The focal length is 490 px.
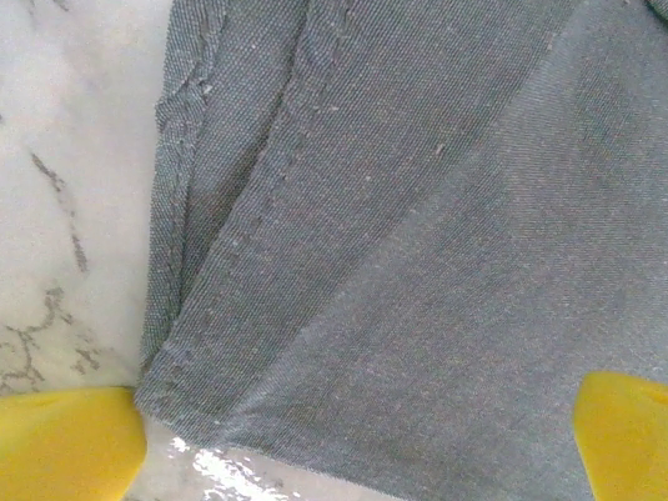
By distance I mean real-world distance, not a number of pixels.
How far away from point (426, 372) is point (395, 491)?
1.12 inches

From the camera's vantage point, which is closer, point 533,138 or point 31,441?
point 31,441

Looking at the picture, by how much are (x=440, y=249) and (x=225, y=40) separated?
0.05 metres

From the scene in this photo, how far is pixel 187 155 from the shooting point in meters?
0.08

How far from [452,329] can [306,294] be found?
3.2 centimetres

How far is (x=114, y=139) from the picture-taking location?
0.258 feet

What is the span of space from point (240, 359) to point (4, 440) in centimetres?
3.7

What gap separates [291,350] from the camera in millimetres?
94

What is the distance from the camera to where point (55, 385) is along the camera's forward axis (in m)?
0.09

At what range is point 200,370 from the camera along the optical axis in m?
0.09

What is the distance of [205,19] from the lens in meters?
0.08

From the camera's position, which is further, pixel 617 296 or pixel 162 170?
pixel 617 296

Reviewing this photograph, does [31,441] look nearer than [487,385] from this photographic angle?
Yes

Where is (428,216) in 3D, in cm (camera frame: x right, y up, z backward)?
(1.8, 0.7, -9.5)

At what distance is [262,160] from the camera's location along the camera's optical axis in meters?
0.09

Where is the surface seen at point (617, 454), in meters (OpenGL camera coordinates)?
(0.048, -0.034, -0.081)

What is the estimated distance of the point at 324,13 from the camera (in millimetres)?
82

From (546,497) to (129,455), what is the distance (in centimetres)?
9.7

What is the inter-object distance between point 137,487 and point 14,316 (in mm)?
39

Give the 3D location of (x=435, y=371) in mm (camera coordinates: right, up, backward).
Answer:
(21, -25, -103)

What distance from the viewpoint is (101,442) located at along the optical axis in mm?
83
